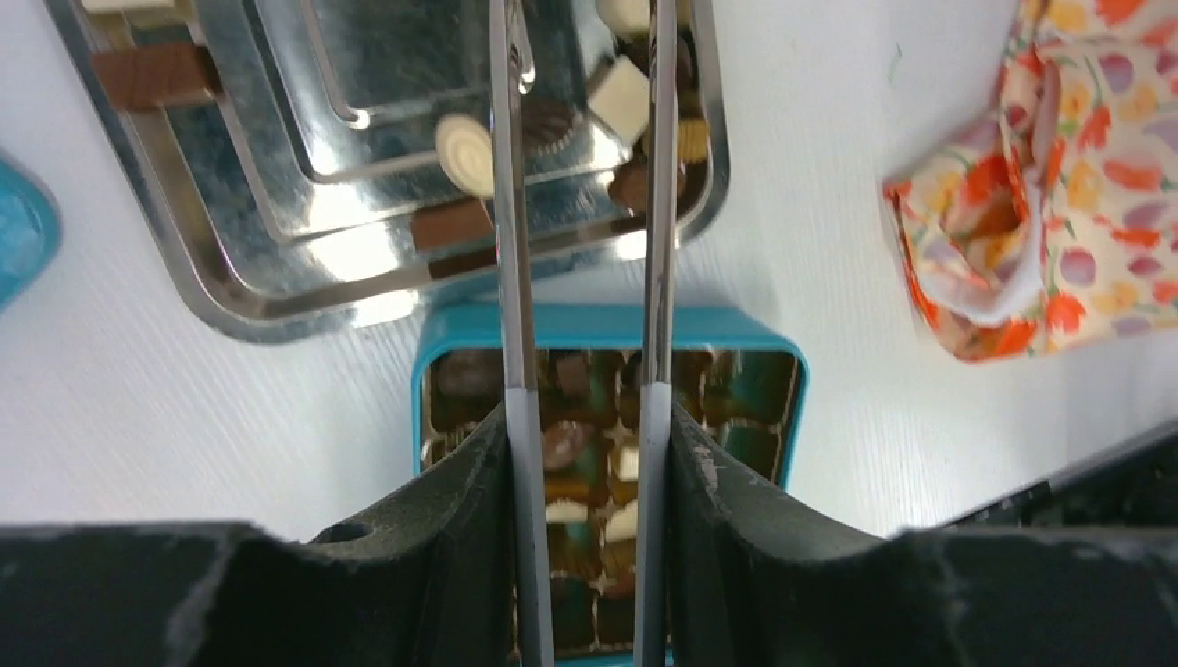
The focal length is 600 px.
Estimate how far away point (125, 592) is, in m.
0.032
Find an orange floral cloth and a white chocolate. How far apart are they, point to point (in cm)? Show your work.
Orange floral cloth: pixel (1053, 177), depth ≈ 31.1 cm
White chocolate: pixel (460, 135), depth ≈ 26.1 cm
Difference in the image plane ≈ 29.8 cm
Depth difference = 31.1 − 26.1 = 5.0 cm
Straight-line distance = √(difference in the image plane² + depth difference²) = √(29.8² + 5.0²) = 30.2 cm
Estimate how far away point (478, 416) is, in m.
0.281
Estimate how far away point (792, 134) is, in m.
0.309
